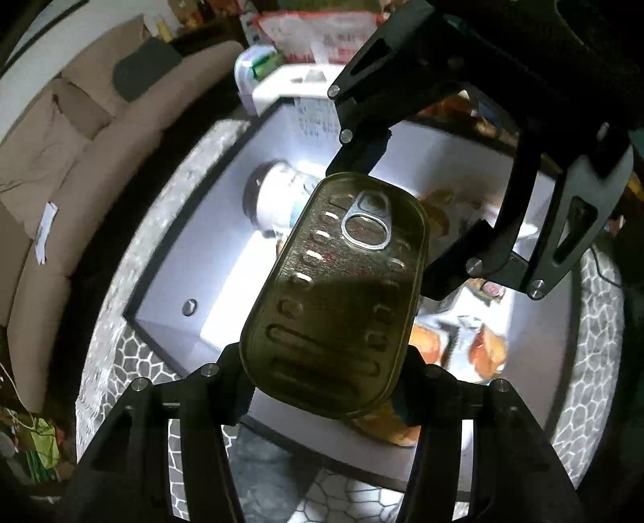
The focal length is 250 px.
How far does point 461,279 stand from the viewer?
91 millimetres

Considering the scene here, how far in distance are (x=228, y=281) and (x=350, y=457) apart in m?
0.23

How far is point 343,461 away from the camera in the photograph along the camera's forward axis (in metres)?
0.10

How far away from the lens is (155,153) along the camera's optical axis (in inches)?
27.12

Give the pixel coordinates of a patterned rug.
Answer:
(117,362)

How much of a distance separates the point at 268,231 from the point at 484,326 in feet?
0.74

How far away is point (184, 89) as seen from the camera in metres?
0.69

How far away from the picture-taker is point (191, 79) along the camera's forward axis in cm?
70.3

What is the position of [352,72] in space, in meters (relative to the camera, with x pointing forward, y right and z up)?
(0.097, 0.016, 0.092)

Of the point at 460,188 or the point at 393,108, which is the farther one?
the point at 460,188

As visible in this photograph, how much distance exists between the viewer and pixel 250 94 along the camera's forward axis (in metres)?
0.37

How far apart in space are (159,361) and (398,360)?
0.31 m

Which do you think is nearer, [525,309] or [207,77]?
[525,309]

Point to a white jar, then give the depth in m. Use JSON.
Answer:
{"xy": [278, 201], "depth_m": 0.232}

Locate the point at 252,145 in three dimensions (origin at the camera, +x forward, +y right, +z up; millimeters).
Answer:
(231, -70, 117)

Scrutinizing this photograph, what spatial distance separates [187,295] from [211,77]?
1028 millimetres

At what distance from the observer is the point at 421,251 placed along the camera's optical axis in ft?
0.31

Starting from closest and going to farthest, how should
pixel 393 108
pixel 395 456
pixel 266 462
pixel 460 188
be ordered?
pixel 393 108 < pixel 395 456 < pixel 266 462 < pixel 460 188

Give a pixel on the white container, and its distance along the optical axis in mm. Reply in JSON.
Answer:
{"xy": [173, 310], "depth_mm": 208}

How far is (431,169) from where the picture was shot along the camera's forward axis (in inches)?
9.76
